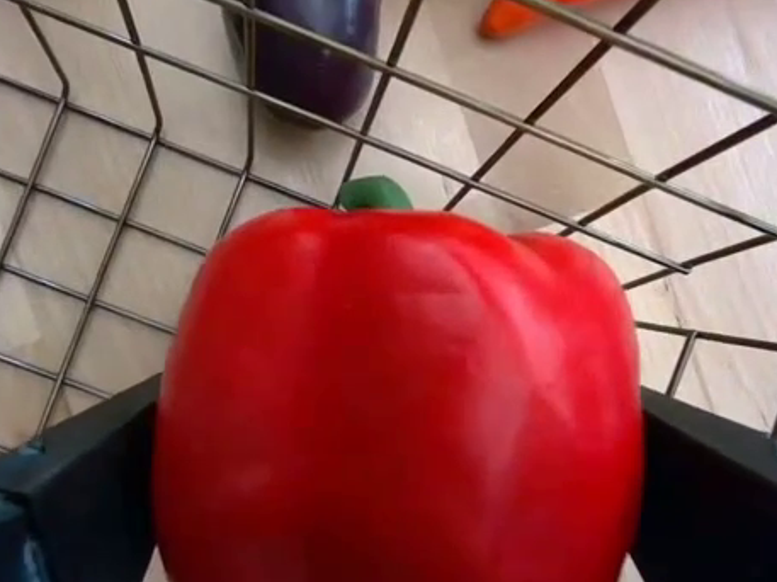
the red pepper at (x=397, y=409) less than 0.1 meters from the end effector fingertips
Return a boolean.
true

